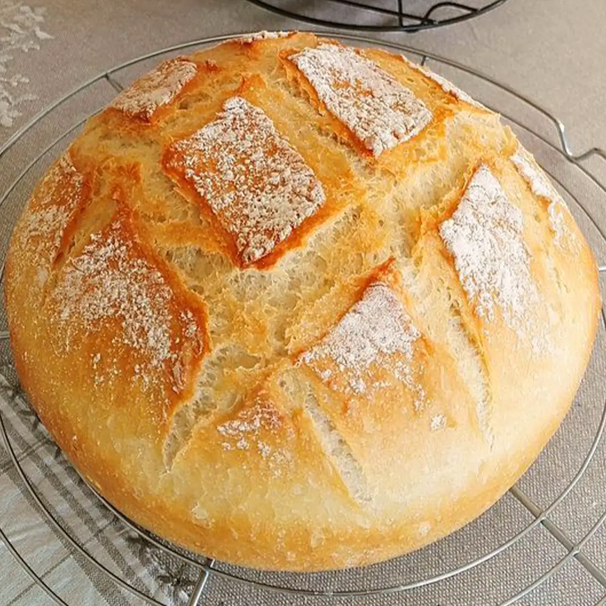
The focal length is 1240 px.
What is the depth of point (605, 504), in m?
0.608
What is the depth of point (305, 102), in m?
0.559
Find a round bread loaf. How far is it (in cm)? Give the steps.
Pixel: (297, 304)
Edges: (9, 270), (594, 334)
Span in pixels = sqrt((594 - 9)^2 + (334 - 270)^2) = 588 px
True span ≈ 24.5 cm
Depth = focal length * true span / span in pixels = 1240 * 24.5 / 588 = 51.7 cm
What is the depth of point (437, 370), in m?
0.504
